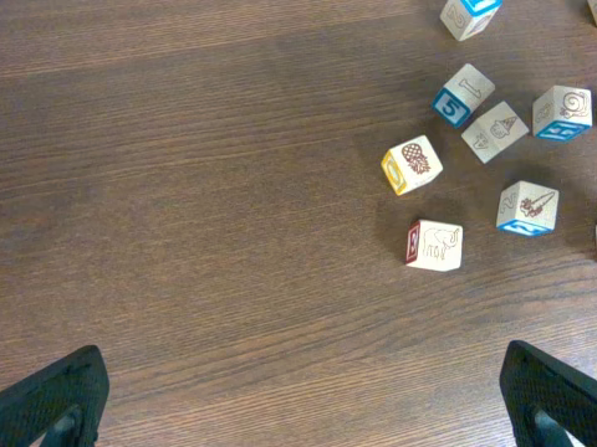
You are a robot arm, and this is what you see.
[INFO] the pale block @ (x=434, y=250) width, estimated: 3.6 cm
